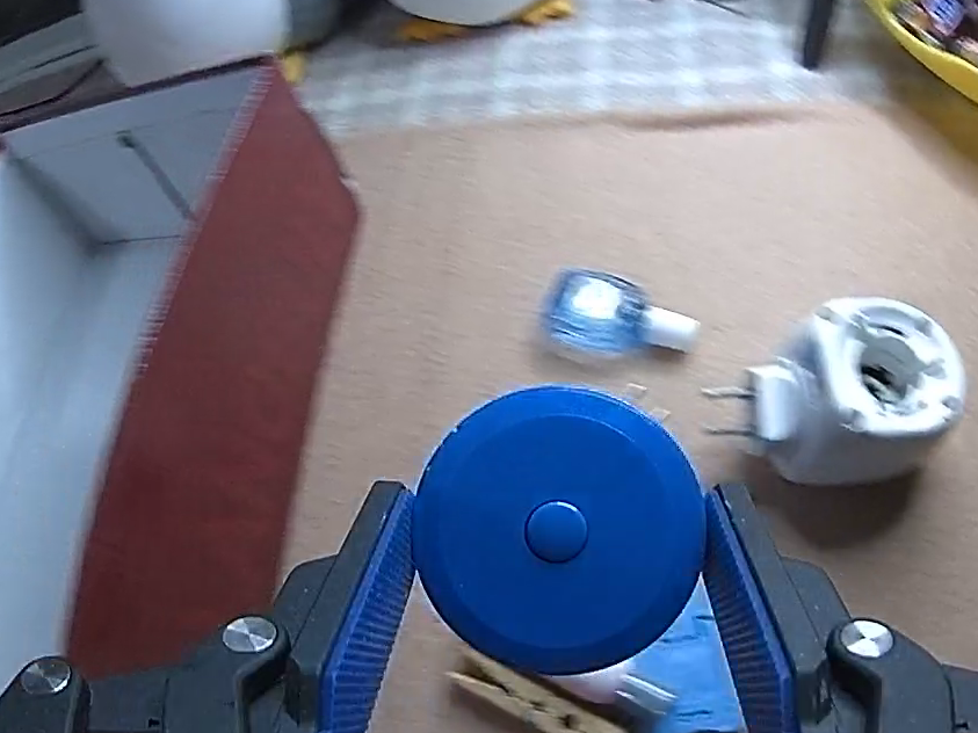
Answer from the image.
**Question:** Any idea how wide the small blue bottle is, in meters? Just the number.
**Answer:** 0.031

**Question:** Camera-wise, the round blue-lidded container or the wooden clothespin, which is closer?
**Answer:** round blue-lidded container

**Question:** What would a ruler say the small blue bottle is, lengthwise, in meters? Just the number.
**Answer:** 0.060

